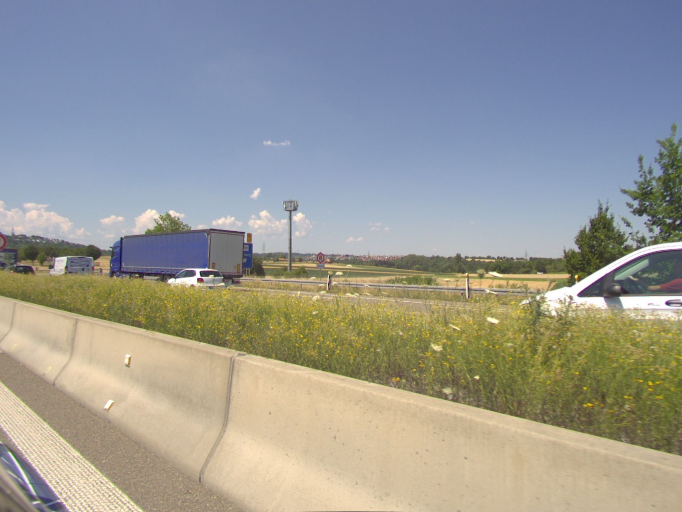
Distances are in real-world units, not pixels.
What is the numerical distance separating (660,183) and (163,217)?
5276 centimetres

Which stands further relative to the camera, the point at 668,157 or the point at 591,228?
the point at 591,228

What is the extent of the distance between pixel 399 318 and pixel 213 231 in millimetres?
16389

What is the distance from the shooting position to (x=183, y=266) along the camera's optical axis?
94.0 ft

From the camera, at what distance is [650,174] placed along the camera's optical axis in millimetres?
18983

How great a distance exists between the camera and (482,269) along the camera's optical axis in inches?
91.9

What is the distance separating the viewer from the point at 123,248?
35688 millimetres

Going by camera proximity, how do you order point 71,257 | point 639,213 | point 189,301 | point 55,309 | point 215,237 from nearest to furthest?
1. point 189,301
2. point 55,309
3. point 639,213
4. point 215,237
5. point 71,257

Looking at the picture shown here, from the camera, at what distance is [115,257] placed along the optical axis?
36.8m

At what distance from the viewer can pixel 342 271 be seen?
4278 millimetres

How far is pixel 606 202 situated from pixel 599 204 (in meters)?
0.36

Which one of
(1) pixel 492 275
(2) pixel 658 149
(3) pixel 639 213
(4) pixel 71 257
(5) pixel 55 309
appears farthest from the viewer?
(4) pixel 71 257

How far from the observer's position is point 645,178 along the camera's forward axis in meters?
19.6

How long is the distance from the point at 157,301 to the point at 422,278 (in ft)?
79.7

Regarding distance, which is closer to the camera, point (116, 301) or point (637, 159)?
point (116, 301)

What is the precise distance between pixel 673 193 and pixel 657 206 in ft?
2.86

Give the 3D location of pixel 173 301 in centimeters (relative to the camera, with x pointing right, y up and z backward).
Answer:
(-263, -68, -676)

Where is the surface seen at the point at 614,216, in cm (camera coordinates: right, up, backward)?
(1416, 195, -2156)

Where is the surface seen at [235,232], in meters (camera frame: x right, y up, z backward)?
(-6.59, 1.41, -26.65)

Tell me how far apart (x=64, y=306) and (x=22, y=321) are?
640mm

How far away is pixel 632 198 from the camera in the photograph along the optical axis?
2074 cm

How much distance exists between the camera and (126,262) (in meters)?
35.8

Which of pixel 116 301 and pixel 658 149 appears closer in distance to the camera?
pixel 116 301
